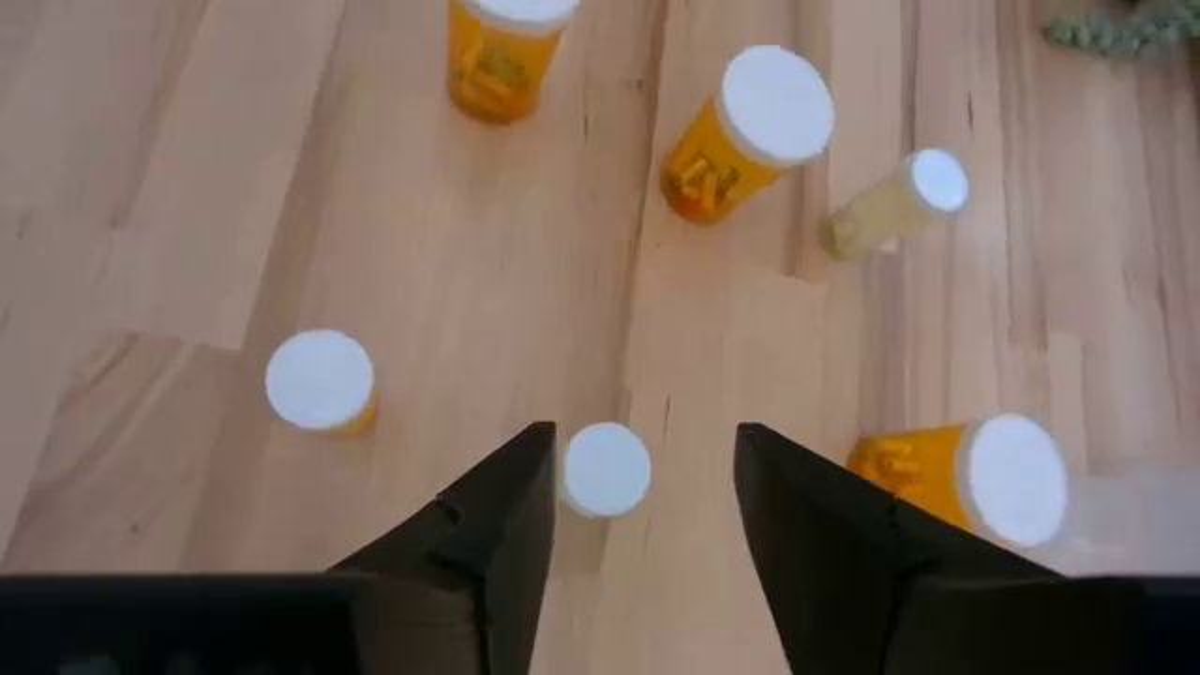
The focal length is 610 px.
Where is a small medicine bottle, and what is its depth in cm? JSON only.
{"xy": [608, 467], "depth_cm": 17.5}
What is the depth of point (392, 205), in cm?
23.6
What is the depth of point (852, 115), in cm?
31.5
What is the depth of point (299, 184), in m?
0.228
